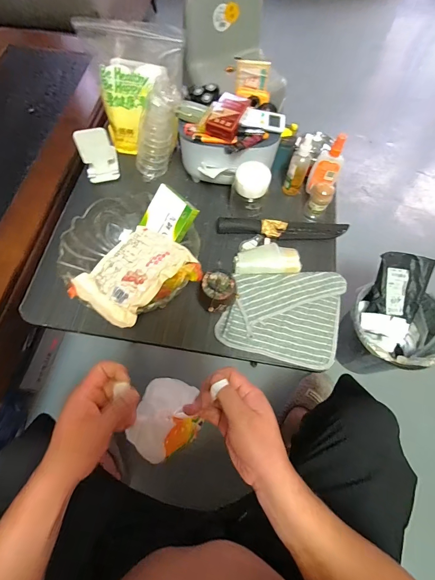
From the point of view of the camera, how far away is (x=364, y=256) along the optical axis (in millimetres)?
1424

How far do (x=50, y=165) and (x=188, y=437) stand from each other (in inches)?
24.32

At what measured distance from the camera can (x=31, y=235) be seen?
608 millimetres

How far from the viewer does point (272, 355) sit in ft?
1.83

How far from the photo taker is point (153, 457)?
16.21 inches

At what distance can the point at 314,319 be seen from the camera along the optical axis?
589 millimetres

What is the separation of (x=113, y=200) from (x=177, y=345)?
29.7cm

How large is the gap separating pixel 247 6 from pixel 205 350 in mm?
1284

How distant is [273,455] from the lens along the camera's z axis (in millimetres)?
337

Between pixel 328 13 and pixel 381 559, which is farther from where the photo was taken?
pixel 328 13

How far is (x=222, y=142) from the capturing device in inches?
22.95

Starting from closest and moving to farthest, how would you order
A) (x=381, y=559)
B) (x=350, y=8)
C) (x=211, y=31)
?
(x=381, y=559) < (x=211, y=31) < (x=350, y=8)

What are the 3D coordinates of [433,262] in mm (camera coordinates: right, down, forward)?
(587, -76, 849)

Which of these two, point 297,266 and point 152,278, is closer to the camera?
point 152,278

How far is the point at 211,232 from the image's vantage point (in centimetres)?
66.6

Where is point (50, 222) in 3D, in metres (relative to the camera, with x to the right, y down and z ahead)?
(-0.348, -0.140, 0.649)

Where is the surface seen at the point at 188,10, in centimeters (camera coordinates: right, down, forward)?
(-10.1, -97.5, 108.8)

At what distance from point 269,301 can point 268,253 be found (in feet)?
0.31

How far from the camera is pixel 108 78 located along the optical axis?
24.40 inches

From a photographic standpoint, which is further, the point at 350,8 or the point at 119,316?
the point at 350,8

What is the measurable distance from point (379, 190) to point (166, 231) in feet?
3.60

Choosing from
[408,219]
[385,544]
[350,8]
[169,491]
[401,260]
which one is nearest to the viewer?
[385,544]

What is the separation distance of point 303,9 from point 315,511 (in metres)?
2.87
